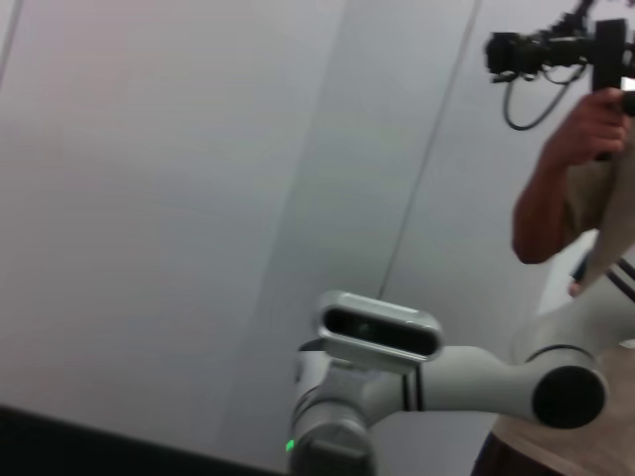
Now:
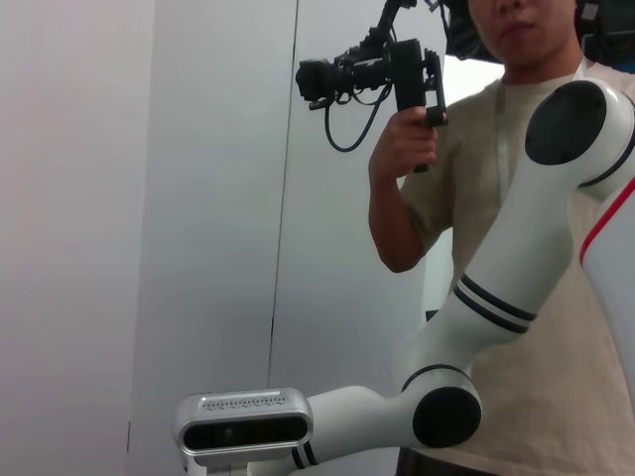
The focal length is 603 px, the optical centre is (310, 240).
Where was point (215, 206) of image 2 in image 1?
[353, 167]
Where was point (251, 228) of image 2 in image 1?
[382, 195]
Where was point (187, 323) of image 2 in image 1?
[301, 271]
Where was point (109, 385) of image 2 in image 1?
[235, 295]
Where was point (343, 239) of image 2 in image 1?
[471, 227]
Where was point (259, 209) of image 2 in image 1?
[394, 179]
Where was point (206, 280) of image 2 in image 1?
[329, 235]
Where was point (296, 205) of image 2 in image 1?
[431, 183]
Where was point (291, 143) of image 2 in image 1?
[442, 120]
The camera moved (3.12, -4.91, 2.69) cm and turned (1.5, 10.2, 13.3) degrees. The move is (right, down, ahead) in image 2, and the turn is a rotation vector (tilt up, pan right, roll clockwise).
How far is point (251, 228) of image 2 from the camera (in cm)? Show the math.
Same point in image 1: (382, 195)
Lens distortion: small
Corrected for the turn = (382, 195) rotated by (-1.5, -10.2, -13.3) degrees = (265, 208)
Parallax in y = 208 - 228 = -20 px
Pixels from centre = 208 - 240 = -32 px
Depth = (focal length * move down - pixels from centre * move ahead) / parallax = (603 * (-4.91) - (-32) * 2.69) / (-20) = (-2960.73 - (-86.08)) / (-20) = -2874.65 / (-20) = 143.7 cm
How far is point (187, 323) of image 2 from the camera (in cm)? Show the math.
Same point in image 1: (301, 271)
Lens distortion: small
Corrected for the turn = (301, 271) rotated by (-1.5, -10.2, -13.3) degrees = (203, 301)
Parallax in y = 301 - 323 = -22 px
Pixels from centre = 301 - 240 = 61 px
Depth = (focal length * move down - pixels from centre * move ahead) / parallax = (603 * (-4.91) - 61 * 2.69) / (-22) = (-2960.73 - 164.09) / (-22) = -3124.82 / (-22) = 142.0 cm
